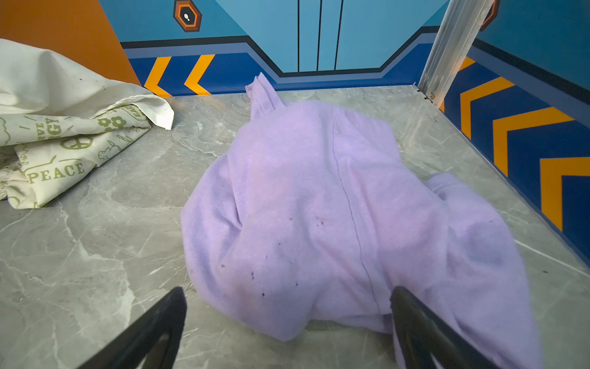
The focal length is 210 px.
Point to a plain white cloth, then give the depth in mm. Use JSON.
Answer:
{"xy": [48, 86], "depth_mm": 236}

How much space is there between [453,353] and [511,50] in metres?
0.406

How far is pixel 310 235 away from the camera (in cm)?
13.7

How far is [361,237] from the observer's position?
0.139m

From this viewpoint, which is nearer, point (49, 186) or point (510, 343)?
point (510, 343)

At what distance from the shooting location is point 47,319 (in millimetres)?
159

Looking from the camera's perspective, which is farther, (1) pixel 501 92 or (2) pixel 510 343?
(1) pixel 501 92

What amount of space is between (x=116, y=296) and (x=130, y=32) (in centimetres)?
40.8

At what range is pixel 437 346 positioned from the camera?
0.066m

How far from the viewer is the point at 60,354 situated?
0.475ft

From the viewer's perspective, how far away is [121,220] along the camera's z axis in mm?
216

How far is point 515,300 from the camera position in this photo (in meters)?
0.120

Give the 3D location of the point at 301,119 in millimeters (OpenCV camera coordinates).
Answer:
(11, -47, 175)

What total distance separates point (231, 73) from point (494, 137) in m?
0.461

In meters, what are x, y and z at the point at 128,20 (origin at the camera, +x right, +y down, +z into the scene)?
(-0.274, -0.253, 0.352)

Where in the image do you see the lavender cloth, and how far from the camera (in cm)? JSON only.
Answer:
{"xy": [318, 191], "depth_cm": 14.6}

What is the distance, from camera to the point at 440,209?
0.424ft

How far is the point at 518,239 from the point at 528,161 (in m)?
0.152

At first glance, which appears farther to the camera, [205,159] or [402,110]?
[402,110]
